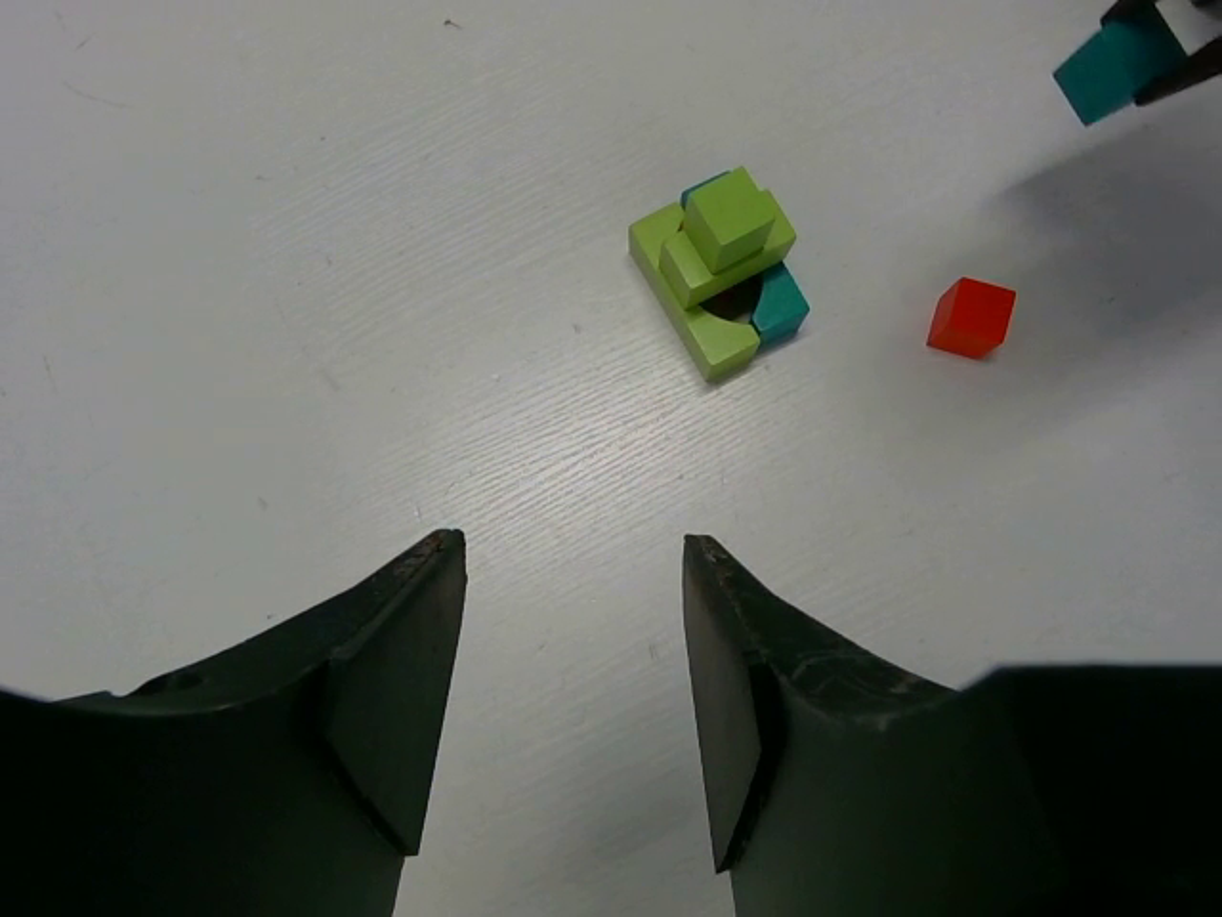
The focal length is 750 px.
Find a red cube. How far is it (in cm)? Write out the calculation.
Location: (974, 314)
Edges: (962, 353), (981, 281)
Span in pixels = √((981 - 962)² + (353 - 281)²) = 74 px
Actual span ≈ 3.2 cm
Depth = focal length · actual span / span in pixels = 750 · 3.2 / 74 = 32.4 cm
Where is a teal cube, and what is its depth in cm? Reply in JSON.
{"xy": [1135, 48], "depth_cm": 25.9}
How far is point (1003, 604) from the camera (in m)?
0.323
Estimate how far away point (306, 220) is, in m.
0.370
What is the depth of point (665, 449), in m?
0.342
